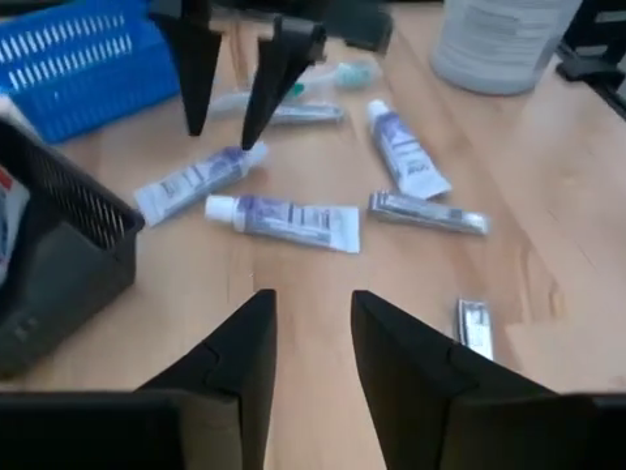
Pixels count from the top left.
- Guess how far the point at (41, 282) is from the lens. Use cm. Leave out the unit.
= 24.2
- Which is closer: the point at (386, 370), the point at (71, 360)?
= point at (386, 370)
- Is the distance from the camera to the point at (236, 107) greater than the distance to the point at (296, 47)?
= Yep.
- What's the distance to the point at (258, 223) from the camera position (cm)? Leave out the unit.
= 26.5
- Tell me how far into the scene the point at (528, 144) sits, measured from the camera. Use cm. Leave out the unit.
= 36.3
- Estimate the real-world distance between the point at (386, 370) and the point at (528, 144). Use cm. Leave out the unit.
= 34.0
